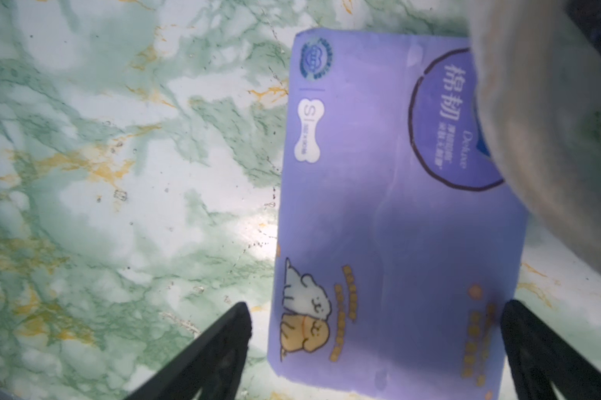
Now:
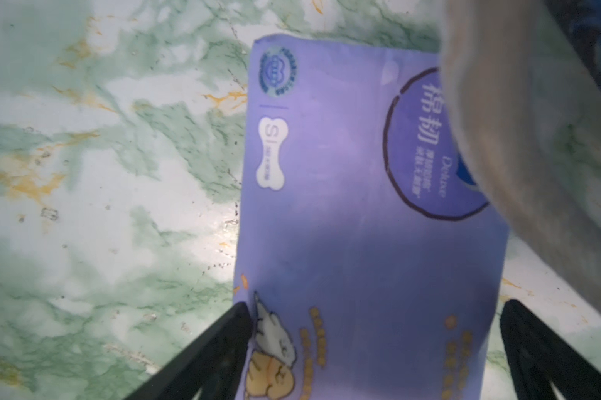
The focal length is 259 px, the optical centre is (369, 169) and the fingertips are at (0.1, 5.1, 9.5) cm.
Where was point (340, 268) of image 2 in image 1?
[369, 233]
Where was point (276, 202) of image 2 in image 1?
[312, 173]
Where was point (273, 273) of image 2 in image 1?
[308, 238]
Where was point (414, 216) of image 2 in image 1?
[437, 185]
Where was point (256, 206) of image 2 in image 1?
[294, 179]
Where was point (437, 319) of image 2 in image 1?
[460, 288]
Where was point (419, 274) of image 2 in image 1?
[441, 242]
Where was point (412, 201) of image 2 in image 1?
[435, 172]
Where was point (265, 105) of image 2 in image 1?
[304, 88]
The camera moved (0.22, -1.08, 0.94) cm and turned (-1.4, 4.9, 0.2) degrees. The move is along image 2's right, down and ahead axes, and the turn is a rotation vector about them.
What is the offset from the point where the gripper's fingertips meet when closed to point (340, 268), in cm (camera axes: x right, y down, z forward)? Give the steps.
In image 1: (369, 233)
Lens distortion: small
Without the rotation = (369, 233) rotated by (1.4, -4.9, -0.2) degrees = (347, 227)
Parallax in y = 227 - 268 = -41 px
Pixels from centre = 227 - 169 = 58 px
Depth = (focal length × move down - pixels from centre × move ahead) / parallax = (259 × (-1.08) - 58 × 0.94) / (-41) = (-279.72 - 54.52) / (-41) = -334.24 / (-41) = 8.2 cm
Right of the camera ≈ -0.9 cm
Down from the camera ≈ 2.9 cm
From the fingertips = (right, down, depth) - fingertips = (-0.9, 2.9, 8.2) - (0.1, 5.1, 9.5) = (-1.0, -2.2, -1.3) cm
Between the fingers? no
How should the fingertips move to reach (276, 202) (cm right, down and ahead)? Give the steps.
In image 1: (312, 173)
Lens distortion: small
Without the rotation = (312, 173) rotated by (1.4, -4.9, -0.2) degrees = (288, 167)
Parallax in y = 167 - 202 = -35 px
Pixels from centre = 167 - 169 = -2 px
Depth = (focal length × move down - pixels from centre × move ahead) / parallax = (259 × (-1.08) - (-2) × 0.94) / (-35) = (-279.72 - (-1.88)) / (-35) = -277.84 / (-35) = 7.9 cm
Right of the camera = (x - centre x) × depth / focal length = (276 - 369) × 7.9 / 259 = -2.8 cm
Down from the camera = (y - centre y) × depth / focal length = (202 - 169) × 7.9 / 259 = 1.0 cm
From the fingertips = (right, down, depth) - fingertips = (-2.8, 1.0, 7.9) - (0.1, 5.1, 9.5) = (-2.9, -4.1, -1.6) cm
Between the fingers? no
